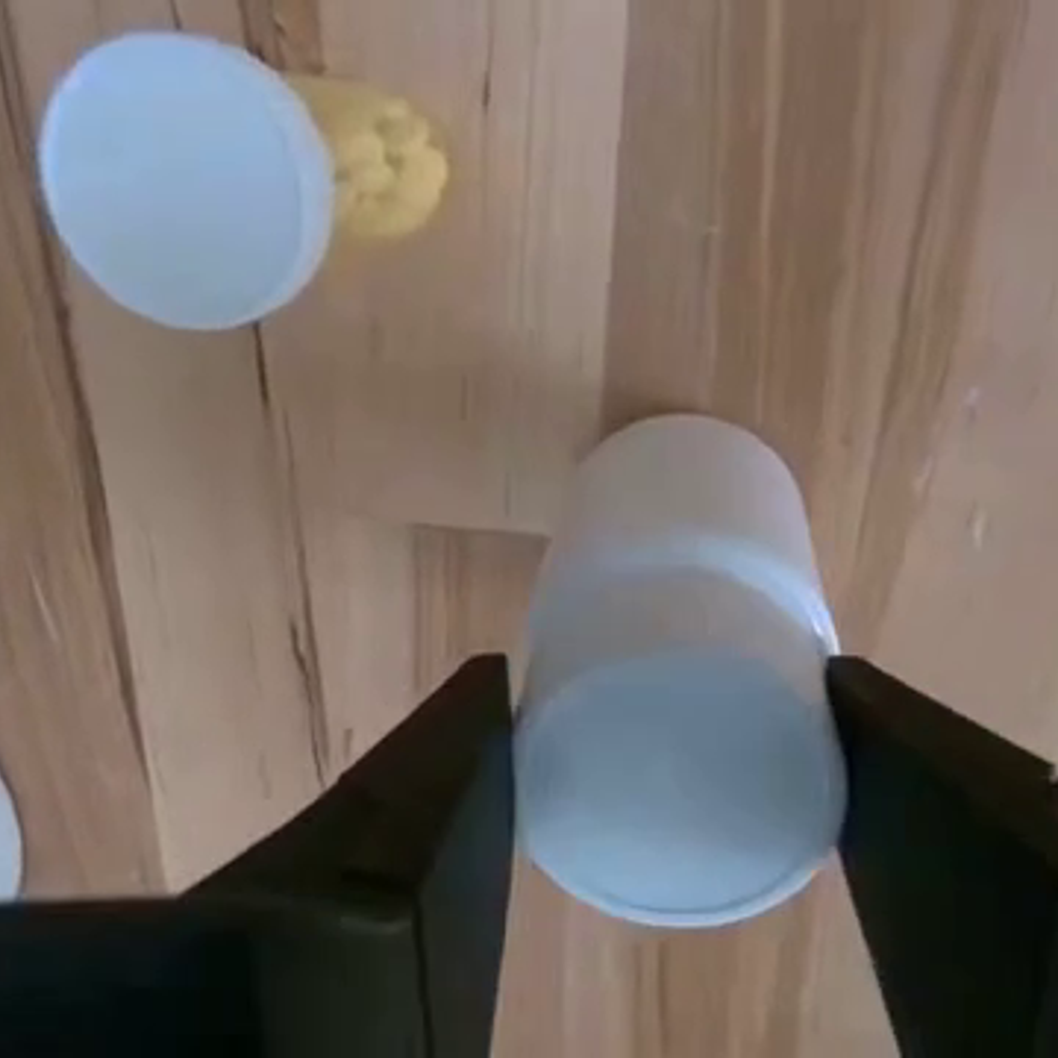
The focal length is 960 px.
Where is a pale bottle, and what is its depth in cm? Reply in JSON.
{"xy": [677, 674], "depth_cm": 8.8}
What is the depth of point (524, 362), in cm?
15.3
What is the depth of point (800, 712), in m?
0.088
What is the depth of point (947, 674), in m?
0.166
